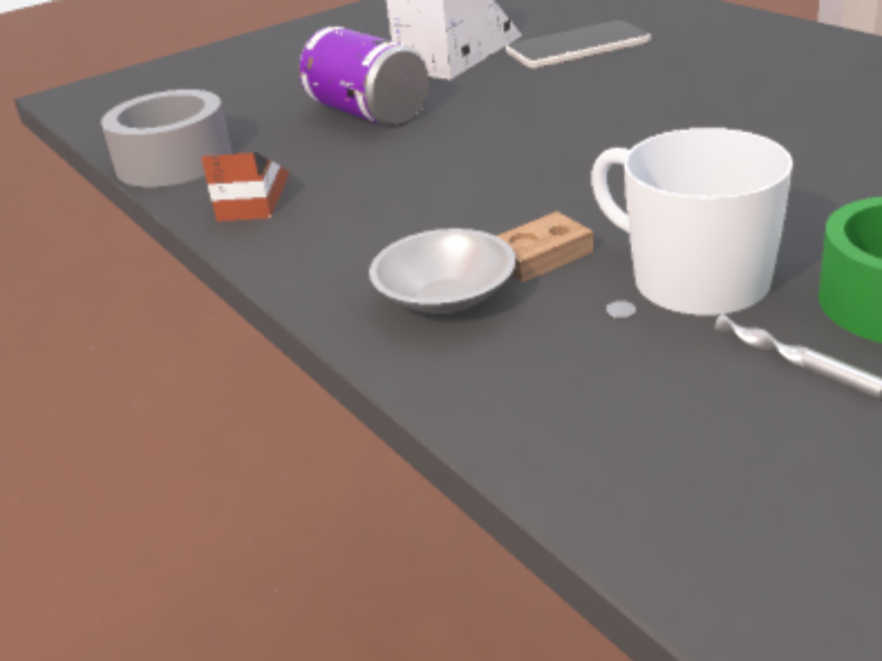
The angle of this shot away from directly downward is 56°.
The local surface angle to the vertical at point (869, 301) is 0°.
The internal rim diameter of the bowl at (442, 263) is 86 mm.
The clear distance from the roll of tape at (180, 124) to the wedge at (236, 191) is 29 mm.
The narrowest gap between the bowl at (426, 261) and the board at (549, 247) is 7 mm.
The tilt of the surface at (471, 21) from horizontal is 90°.
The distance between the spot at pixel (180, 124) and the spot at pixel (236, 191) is 112 mm.
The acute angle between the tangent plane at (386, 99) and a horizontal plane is 89°.
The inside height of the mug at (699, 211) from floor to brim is 80 mm.
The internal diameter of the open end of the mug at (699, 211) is 96 mm.
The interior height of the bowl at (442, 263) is 23 mm.
